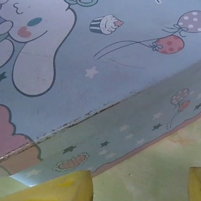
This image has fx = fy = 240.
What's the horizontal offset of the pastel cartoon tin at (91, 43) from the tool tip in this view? 23 mm left, more or less.
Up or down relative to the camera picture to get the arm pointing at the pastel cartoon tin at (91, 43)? Up, in the image.
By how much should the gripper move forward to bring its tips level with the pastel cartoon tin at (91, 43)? Close to 44 mm.
